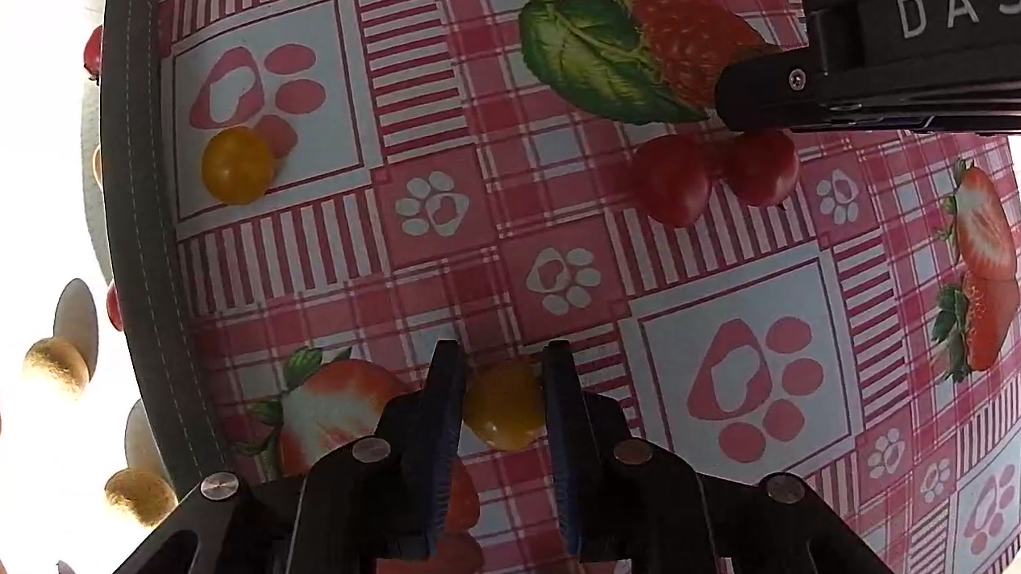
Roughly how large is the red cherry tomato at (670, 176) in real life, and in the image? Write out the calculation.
Physical size: about 2.4 cm
Edge pixels: (665, 135), (678, 226)
Size in pixels = sqrt((678 - 665)^2 + (226 - 135)^2) = 92 px
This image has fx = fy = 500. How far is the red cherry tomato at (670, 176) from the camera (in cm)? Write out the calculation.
Depth = focal length * physical size / size in pixels = 500 * 2.4 / 92 = 13.0 cm
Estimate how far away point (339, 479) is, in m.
0.070
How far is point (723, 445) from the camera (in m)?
0.124
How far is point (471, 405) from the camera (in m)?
0.116
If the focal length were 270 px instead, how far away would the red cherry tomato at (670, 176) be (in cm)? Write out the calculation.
Depth = focal length * physical size / size in pixels = 270 * 2.4 / 92 = 7.0 cm
